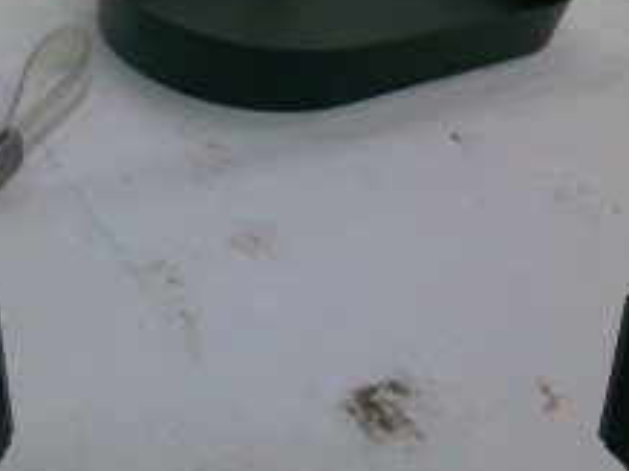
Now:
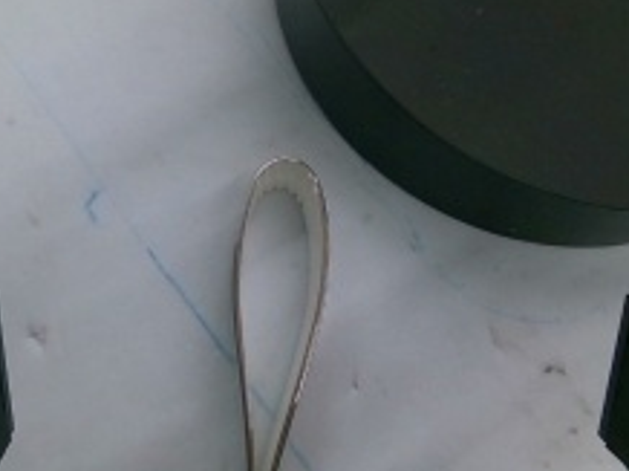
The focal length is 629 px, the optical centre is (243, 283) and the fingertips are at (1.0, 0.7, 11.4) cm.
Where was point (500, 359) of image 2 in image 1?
[183, 139]
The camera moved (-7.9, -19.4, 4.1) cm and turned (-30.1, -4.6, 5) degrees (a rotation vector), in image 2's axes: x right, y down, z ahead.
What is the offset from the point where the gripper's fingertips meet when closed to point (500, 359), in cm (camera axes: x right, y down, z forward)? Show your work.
Same point in image 1: (183, 139)
Lens distortion: small
Without the rotation = (183, 139) rotated by (30.1, 4.6, -5) degrees = (190, -294)
Shift in y = -294 - 359 = -653 px
Pixels from centre = -294 - 283 = -577 px
Depth = (focal length * move down - pixels from centre * move ahead) / shift = (629 * (-19.4) - (-577) * 4.1) / (-653) = (-12202.6 - (-2365.7)) / (-653) = -9836.9 / (-653) = 15.1 cm
Right of the camera = (x - centre x) * depth / focal length = (500 - 243) * 15.1 / 629 = 6.2 cm
Down from the camera = (y - centre y) * depth / focal length = (359 - 283) * 15.1 / 629 = 1.8 cm
From the fingertips = (right, down, depth) - fingertips = (6.2, 1.8, 15.1) - (1.0, 0.7, 11.4) = (5.2, 1.1, 3.7) cm
If I closed now, would that point be between the fingertips? no
